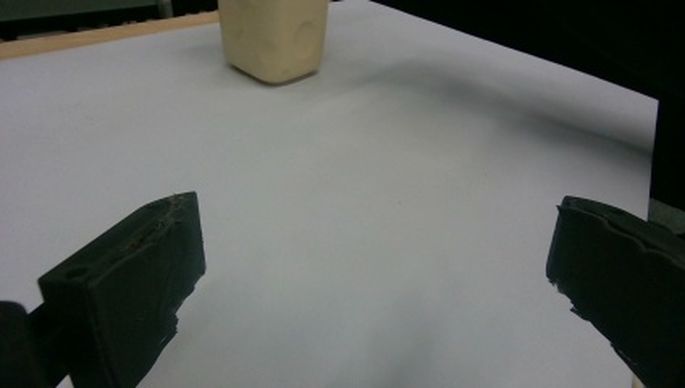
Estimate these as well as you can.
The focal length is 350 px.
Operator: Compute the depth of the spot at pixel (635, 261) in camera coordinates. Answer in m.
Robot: About 0.065m
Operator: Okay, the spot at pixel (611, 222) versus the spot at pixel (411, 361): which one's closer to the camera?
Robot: The spot at pixel (611, 222)
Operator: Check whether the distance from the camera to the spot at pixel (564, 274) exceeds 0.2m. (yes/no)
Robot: No
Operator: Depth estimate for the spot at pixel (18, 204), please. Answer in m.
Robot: About 0.195m
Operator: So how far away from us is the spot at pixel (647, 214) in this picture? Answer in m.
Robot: About 0.271m
